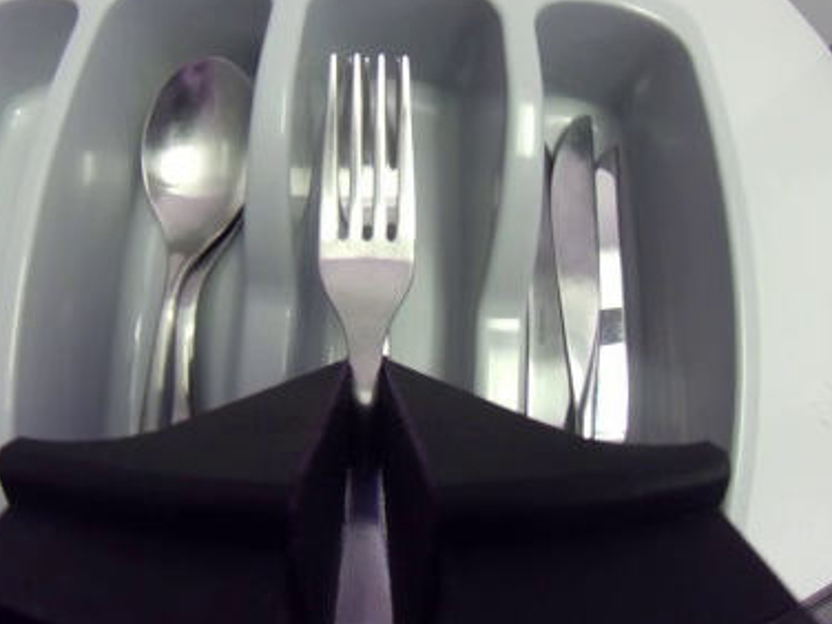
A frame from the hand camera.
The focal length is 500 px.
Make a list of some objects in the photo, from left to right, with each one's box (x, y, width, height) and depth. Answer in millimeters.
1. silver spoon: [142, 58, 110, 373]; 152 mm
2. silver spoon: [170, 212, 73, 211]; 145 mm
3. silver knife: [522, 148, 49, 279]; 148 mm
4. silver knife: [549, 115, 51, 319]; 167 mm
5. silver knife: [591, 148, 37, 295]; 149 mm

